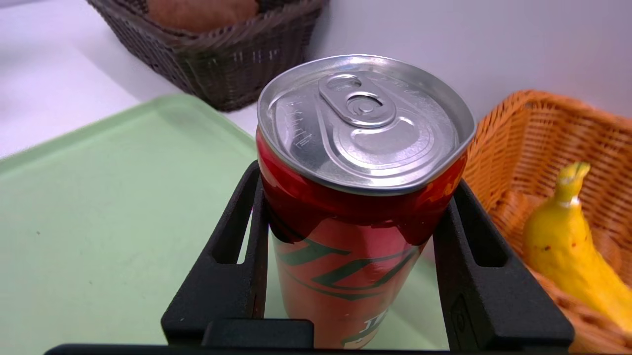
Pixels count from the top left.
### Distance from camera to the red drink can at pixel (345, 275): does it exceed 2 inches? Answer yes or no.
Yes.

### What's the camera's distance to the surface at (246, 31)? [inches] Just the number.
11

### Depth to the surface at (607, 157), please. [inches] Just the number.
10

